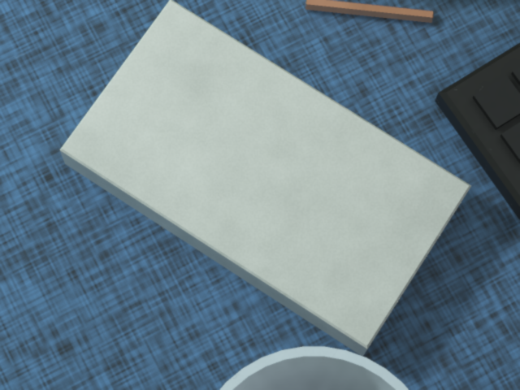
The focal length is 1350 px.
At what distance from the camera does the box seen at (265,175) appear?
1. 46.8 inches
2. 20.5 inches
3. 70.8 inches
4. 30.9 inches
2
Is pixel (244,360) less than 10 inches out from the lens?
1. No
2. Yes
1
I want to know how far pixel (106,87) is from the camera.
1. 36.5 inches
2. 20.8 inches
3. 64.0 inches
2
Could you estimate how far pixel (455,119) is from the camera?
1. 4.7 inches
2. 21.2 inches
3. 10.0 inches
4. 44.9 inches
2
What's the distance from my viewpoint to pixel (275,345)?
1. 7.3 inches
2. 4.3 inches
3. 20.6 inches
4. 12.2 inches
3
Depth of pixel (499,226) from the viewer?
1. 21.1 inches
2. 14.1 inches
3. 9.4 inches
1
